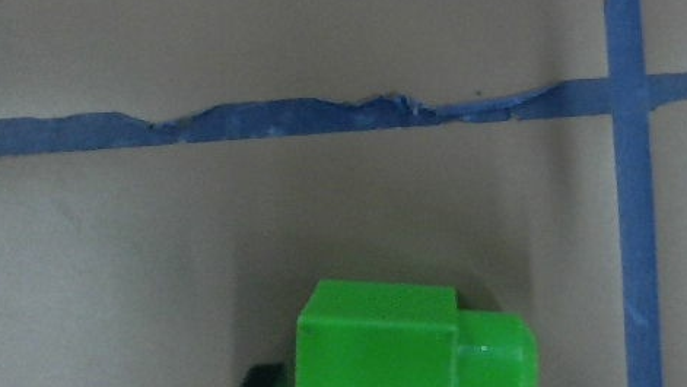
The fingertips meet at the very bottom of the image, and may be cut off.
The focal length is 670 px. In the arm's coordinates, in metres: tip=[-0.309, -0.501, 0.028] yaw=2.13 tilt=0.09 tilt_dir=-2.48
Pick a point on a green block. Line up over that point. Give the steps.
Green block: at (398, 365)
Spot straight below the gripper: (489, 375)
Offset right in the image ≈ -0.021 m
Offset up in the image ≈ 0.006 m
Image right, in the arm's axes = (cos(yaw), sin(yaw)) = (cos(2.13), sin(2.13)) = (-0.531, 0.848)
Image up, in the arm's axes = (-sin(yaw), cos(yaw)) = (-0.848, -0.531)
Move = offset right · image right + offset up · image up = -0.021 · (-0.531, 0.848) + 0.006 · (-0.848, -0.531) = (0.006, -0.021) m
Goal = tip + move = (-0.309, -0.501) + (0.006, -0.021) = (-0.303, -0.522) m
Length of the move = √(0.006² + (-0.021)²) = 0.022 m
Already lined up (within 0.02 m)? 0.022 ≥ 0.02, so no
